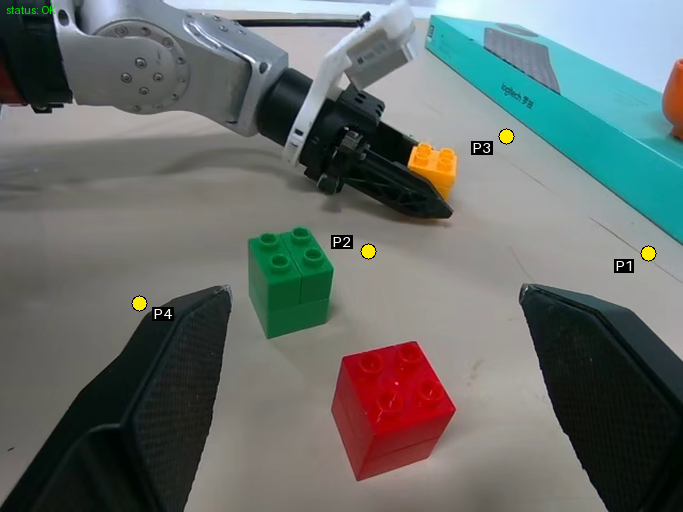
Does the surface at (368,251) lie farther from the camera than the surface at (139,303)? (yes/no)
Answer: yes
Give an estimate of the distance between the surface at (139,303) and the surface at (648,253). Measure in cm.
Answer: roughly 32.3 centimetres
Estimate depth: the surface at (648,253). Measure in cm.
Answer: roughly 29.0 centimetres
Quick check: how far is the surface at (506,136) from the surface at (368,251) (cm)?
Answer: roughly 25.2 centimetres
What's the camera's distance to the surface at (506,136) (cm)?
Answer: roughly 41.4 centimetres
